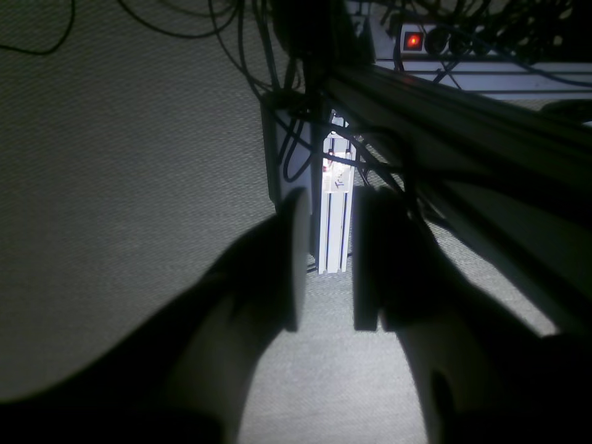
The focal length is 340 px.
The silver aluminium frame post at 335,215 and the spot at 361,411: distance? (in millimeters) Use a full sentence.
Answer:
The real-world distance between the silver aluminium frame post at 335,215 and the spot at 361,411 is approximately 739mm.
The spot at 217,186 and the spot at 43,357: distance? (in millimeters) Use a full sentence.
Answer:
The real-world distance between the spot at 217,186 and the spot at 43,357 is approximately 567mm.
The spot at 277,359 and the spot at 156,64: distance? (in millimeters) Use a full sentence.
Answer:
The real-world distance between the spot at 277,359 and the spot at 156,64 is approximately 703mm.
The spot at 286,187 and the spot at 30,160: distance? (in millimeters) Use a full sentence.
Answer:
The real-world distance between the spot at 286,187 and the spot at 30,160 is approximately 412mm.
Of the spot at 30,160 and the spot at 361,411, which sits deeper in the scene? Use a full sentence.
Answer:
Between the spot at 30,160 and the spot at 361,411, the greater distance from the camera belongs to the spot at 361,411.
